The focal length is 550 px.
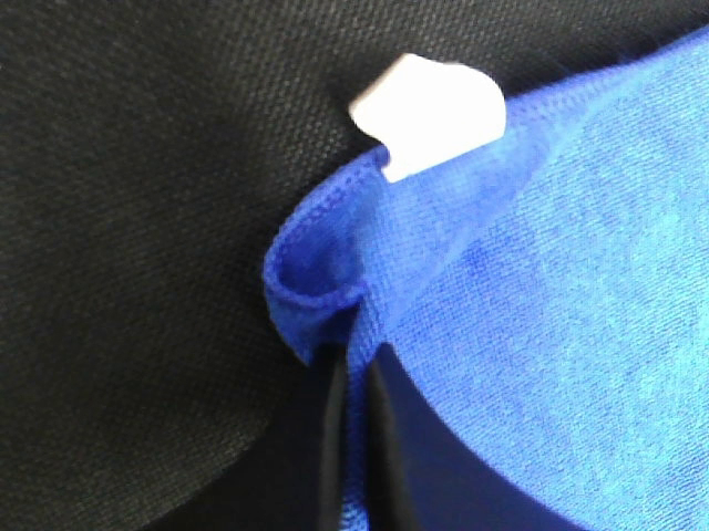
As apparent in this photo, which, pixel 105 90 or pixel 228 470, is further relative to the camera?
pixel 105 90

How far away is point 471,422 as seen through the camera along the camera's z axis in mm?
140

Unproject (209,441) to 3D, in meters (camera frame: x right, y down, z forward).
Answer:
(-0.030, 0.042, 0.116)

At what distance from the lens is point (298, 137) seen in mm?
115

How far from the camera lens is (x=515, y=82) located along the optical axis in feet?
0.44

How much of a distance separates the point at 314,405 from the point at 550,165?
86 millimetres

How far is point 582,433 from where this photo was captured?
0.492ft

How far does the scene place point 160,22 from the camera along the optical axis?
10.3 cm

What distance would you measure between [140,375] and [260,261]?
0.03 m

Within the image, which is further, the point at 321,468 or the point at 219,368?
the point at 219,368

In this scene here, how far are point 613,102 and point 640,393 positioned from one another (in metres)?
0.08

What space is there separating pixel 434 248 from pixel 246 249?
0.04 meters

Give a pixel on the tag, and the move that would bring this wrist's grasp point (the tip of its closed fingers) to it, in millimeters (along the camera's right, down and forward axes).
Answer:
(431, 114), offset (17, -59, -2)

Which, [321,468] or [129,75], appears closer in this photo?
[321,468]

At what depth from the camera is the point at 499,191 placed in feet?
0.42

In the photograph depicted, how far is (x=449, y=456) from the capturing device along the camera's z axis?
0.249 feet

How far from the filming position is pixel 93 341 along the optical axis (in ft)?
0.35

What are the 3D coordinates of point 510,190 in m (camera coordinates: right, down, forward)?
(0.038, -0.012, 0.130)
